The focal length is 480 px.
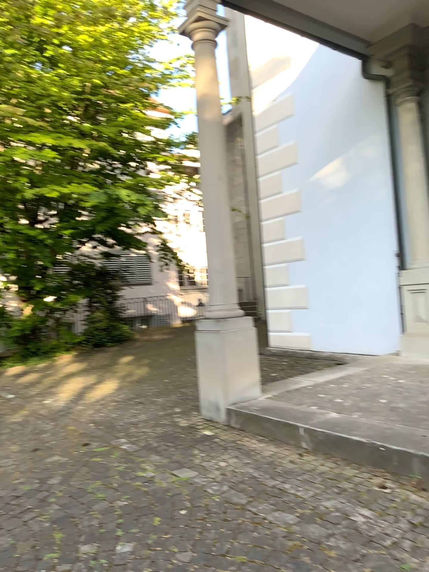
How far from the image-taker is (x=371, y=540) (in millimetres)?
2148

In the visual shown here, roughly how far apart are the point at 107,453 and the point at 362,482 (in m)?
1.90

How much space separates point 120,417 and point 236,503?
2227 millimetres

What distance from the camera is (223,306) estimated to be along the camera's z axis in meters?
4.40

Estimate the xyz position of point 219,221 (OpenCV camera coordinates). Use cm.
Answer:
(5, -55, 444)

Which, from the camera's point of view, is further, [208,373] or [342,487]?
[208,373]

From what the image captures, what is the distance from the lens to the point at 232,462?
3.24 m

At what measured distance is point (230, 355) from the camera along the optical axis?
4.28 m

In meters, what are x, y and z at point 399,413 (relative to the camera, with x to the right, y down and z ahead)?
(1.38, 0.99, 3.53)

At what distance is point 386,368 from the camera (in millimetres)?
4980

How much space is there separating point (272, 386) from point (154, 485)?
2.00m

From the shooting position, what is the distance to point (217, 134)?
4449 mm

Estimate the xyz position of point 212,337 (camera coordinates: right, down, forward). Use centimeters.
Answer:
(-1, 52, 427)

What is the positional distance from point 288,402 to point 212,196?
1.98m

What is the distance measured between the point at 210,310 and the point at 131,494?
1.89m

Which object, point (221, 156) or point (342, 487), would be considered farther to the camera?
point (221, 156)

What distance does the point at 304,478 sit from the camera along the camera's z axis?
2.88m

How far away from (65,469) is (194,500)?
1.19m

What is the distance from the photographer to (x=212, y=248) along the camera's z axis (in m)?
4.47

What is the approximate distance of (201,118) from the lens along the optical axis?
4516 millimetres
